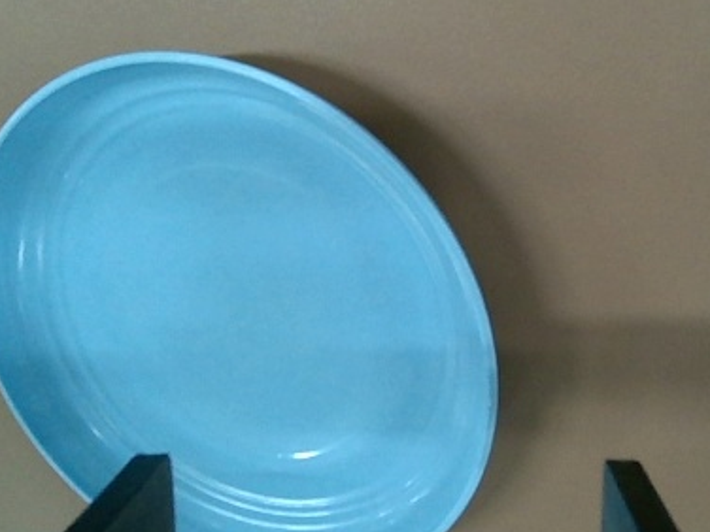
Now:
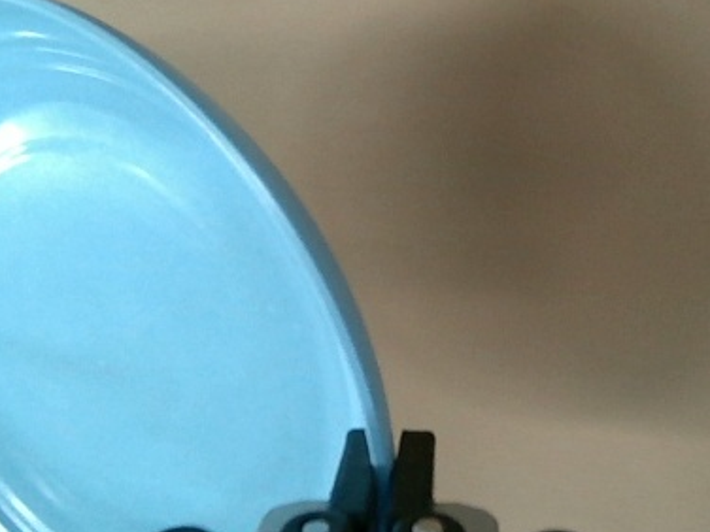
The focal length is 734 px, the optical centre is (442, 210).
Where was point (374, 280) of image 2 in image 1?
out of view
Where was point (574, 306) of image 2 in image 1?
out of view
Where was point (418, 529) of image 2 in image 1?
on the gripper
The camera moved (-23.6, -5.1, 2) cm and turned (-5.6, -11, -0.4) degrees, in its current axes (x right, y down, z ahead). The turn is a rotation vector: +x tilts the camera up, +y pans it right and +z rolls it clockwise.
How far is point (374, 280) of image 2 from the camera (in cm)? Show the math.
Match in image 1: out of view, so can't triangulate
Estimated depth: about 38.2 cm
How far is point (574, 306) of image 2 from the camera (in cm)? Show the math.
Match in image 1: out of view, so can't triangulate
Estimated depth: about 33.7 cm
